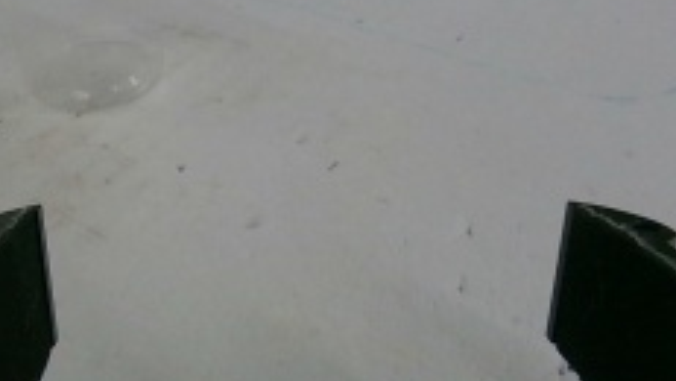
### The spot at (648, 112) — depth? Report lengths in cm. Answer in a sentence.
The spot at (648, 112) sits 22 centimeters from the camera.

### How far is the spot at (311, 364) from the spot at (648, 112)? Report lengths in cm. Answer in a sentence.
Taking depth into account, the spot at (311, 364) and the spot at (648, 112) are 14 centimeters apart.

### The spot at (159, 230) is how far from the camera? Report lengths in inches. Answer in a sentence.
In this image, the depth of the spot at (159, 230) is roughly 7 inches.

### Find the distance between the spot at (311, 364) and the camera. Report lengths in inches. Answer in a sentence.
Measured from the camera, the spot at (311, 364) is 5 inches away.

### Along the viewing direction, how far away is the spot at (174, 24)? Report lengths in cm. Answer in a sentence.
Along the camera's viewing axis, the spot at (174, 24) is 25 centimeters out.

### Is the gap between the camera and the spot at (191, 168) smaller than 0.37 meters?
yes

